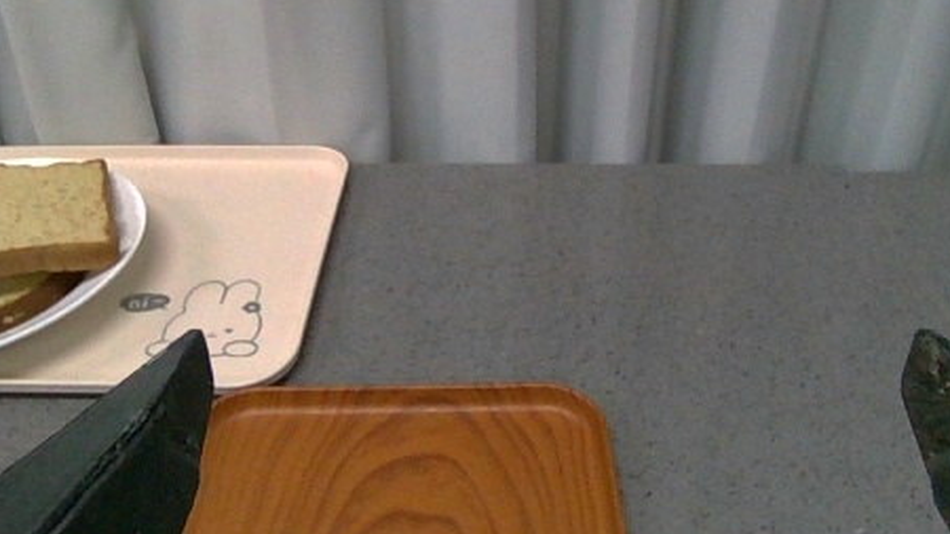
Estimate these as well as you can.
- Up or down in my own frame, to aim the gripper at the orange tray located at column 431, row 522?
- down
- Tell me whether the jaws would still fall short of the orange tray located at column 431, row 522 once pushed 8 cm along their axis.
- yes
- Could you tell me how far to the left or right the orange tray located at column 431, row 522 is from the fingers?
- left 0.028 m
